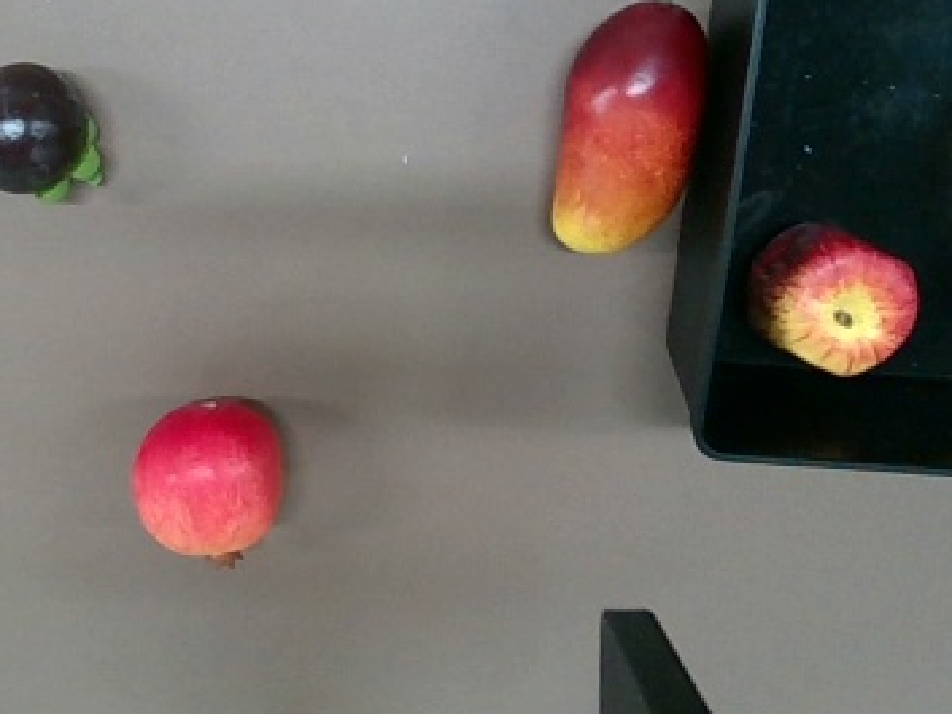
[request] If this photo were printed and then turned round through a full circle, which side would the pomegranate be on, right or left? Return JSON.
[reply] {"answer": "left"}
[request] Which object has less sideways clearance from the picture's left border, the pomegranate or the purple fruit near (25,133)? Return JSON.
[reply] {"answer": "the purple fruit"}
